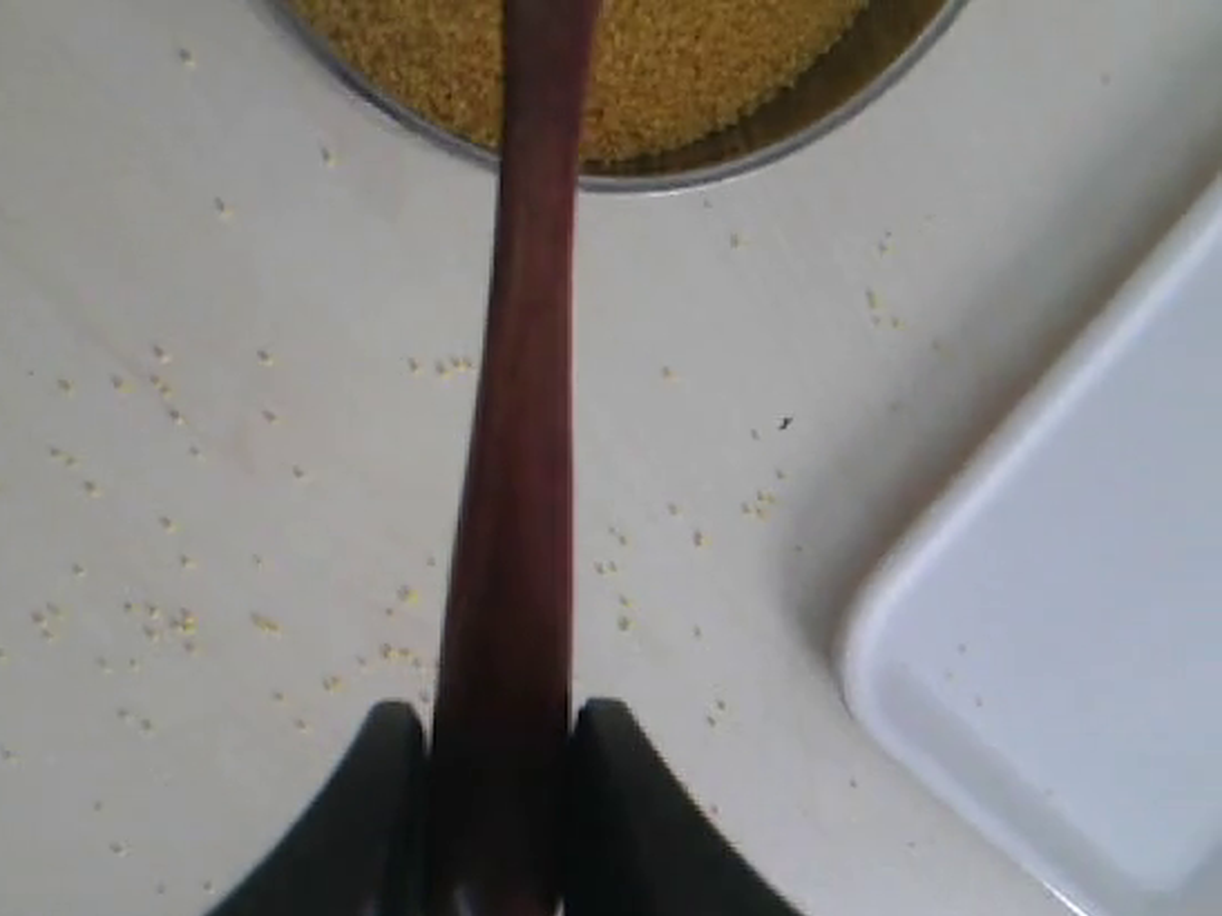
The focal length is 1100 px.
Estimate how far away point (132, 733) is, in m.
0.24
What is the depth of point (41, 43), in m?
0.20
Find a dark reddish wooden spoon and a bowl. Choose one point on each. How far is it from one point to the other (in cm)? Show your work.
Dark reddish wooden spoon: at (503, 682), depth: about 10.7 cm
Bowl: at (892, 32), depth: about 18.0 cm
Gap across the image: about 11.2 cm
Depth gap = 18.0 - 10.7 = 7.3 cm
Total distance = sqrt(gap across the image^2 + depth gap^2) = sqrt(11.2^2 + 7.3^2) = 13.4 cm
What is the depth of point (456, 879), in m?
0.10
